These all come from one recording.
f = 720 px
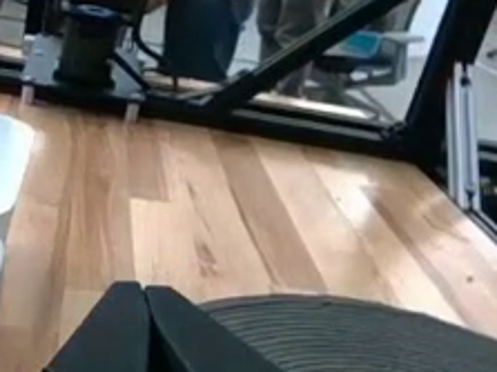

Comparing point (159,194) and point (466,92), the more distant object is point (466,92).
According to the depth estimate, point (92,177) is fifty-eight centimetres from the camera.
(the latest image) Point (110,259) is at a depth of forty-seven centimetres.
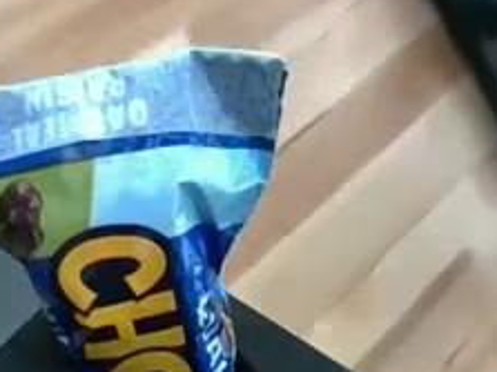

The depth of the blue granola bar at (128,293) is seven centimetres.
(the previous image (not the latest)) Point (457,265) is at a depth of sixty-one centimetres.
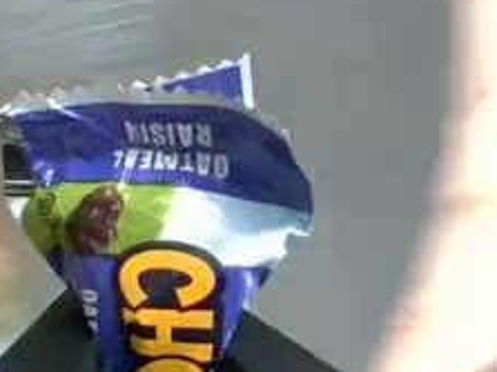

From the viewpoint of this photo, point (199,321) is eight centimetres away.
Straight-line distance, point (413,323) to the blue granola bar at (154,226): twenty-nine centimetres.
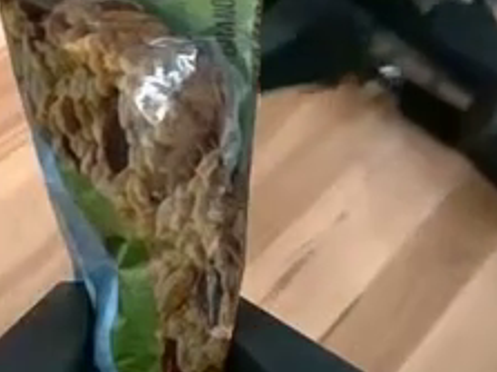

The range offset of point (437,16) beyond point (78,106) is twenty-four centimetres.
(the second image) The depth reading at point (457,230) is fifty-five centimetres.
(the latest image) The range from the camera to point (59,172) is eight centimetres.
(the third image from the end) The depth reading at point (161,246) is seven centimetres.
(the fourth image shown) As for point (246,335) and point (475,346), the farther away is point (475,346).
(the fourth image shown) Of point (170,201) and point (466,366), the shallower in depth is point (170,201).
